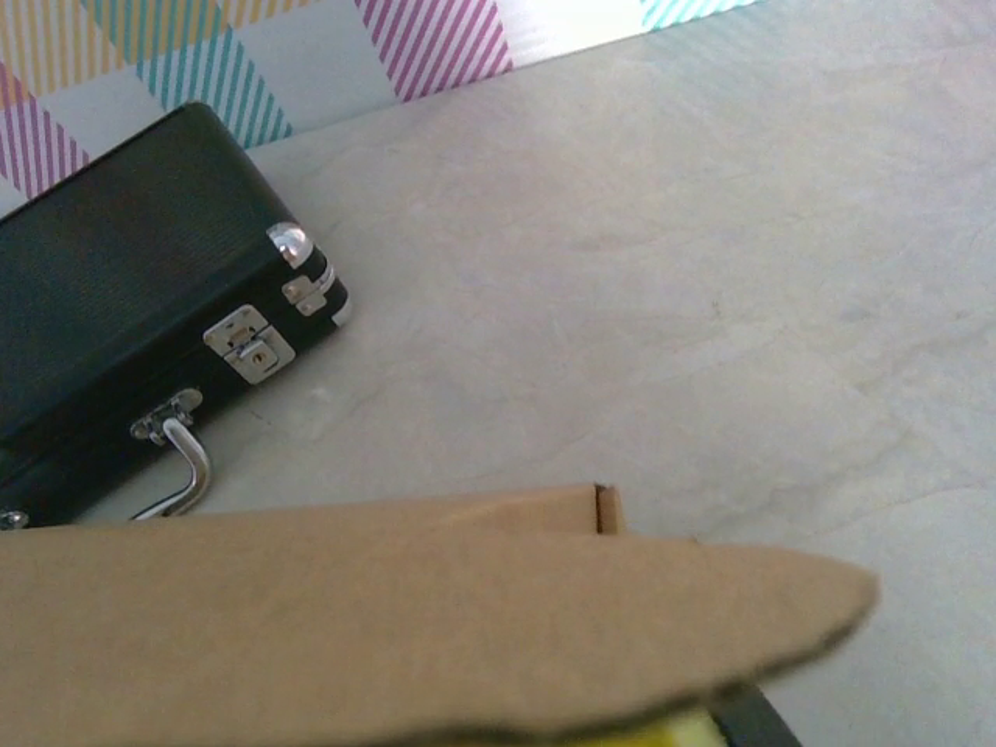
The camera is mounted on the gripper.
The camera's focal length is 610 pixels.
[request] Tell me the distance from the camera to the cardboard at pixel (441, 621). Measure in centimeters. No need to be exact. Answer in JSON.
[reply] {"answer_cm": 8}
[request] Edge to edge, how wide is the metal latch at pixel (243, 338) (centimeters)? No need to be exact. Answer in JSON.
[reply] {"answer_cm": 3}
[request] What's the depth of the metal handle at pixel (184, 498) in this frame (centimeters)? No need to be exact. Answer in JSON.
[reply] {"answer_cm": 28}
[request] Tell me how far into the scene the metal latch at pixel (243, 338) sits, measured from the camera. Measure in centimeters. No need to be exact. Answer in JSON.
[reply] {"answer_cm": 28}
